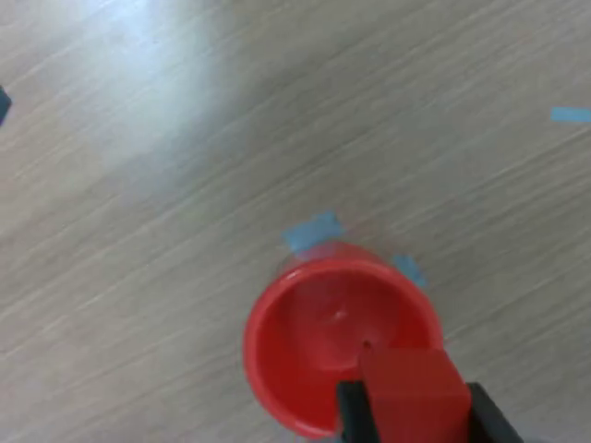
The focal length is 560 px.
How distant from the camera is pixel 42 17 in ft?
1.03

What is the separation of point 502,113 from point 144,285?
23.2cm

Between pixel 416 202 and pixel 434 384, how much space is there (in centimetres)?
19.6

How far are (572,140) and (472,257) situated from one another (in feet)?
0.28

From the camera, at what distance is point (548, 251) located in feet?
1.10

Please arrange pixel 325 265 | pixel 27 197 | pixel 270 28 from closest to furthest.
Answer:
pixel 325 265 < pixel 270 28 < pixel 27 197

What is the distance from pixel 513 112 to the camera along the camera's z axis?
319 millimetres

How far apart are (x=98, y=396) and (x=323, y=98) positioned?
0.23 m

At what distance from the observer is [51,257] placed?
1.116 feet

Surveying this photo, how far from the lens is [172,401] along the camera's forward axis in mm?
357

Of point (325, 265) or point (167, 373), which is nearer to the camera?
point (325, 265)

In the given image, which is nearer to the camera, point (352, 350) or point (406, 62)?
point (406, 62)

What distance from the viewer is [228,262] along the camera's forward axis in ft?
1.11

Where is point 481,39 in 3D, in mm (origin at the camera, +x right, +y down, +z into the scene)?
(102, -101, 312)

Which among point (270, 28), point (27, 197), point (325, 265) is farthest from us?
point (27, 197)

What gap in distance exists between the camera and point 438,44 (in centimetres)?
31.3

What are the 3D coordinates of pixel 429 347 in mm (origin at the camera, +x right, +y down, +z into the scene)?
(64, 59, 270)

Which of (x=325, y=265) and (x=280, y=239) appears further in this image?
(x=280, y=239)

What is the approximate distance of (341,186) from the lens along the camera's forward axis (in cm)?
32.9

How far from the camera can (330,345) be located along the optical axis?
341 mm

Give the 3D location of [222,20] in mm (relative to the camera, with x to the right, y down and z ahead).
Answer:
(-40, -112, 313)

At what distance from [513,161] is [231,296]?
7.21 inches

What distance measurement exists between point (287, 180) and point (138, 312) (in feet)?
0.40
